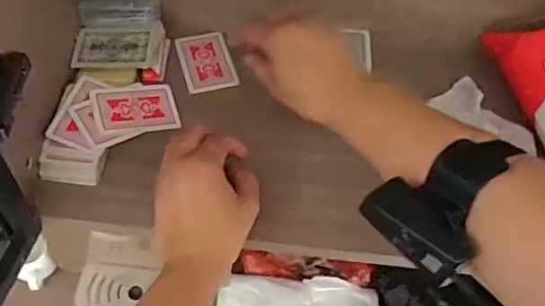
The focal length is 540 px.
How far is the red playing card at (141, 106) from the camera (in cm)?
54.8
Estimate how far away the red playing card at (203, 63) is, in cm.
60.4
